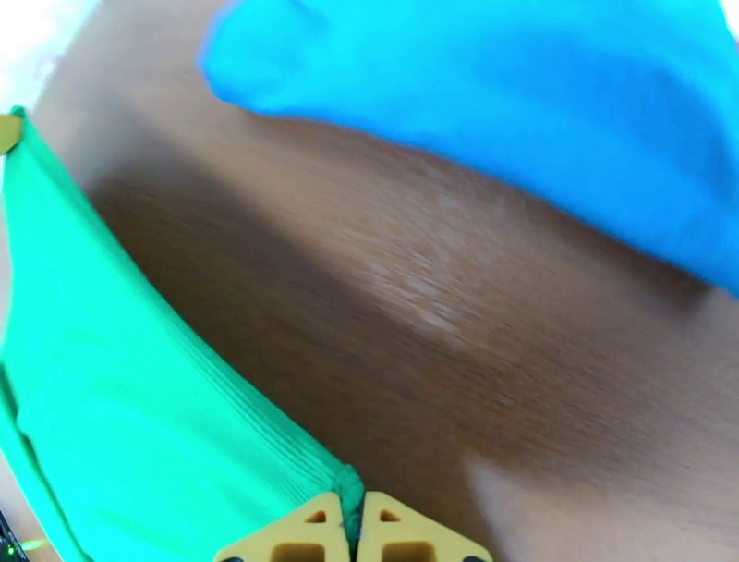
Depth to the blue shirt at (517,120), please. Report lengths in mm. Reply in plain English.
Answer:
The blue shirt at (517,120) sits about 101 mm away.
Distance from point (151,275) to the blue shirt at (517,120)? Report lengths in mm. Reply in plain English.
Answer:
About 175 mm, straight-line.
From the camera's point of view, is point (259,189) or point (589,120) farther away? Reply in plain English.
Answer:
Point (259,189).
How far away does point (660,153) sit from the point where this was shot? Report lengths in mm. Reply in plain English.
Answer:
It's roughly 81 mm from the lens.
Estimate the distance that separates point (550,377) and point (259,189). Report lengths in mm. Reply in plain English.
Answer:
About 137 mm, straight-line.
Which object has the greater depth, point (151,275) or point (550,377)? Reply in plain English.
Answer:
Farther: point (151,275)
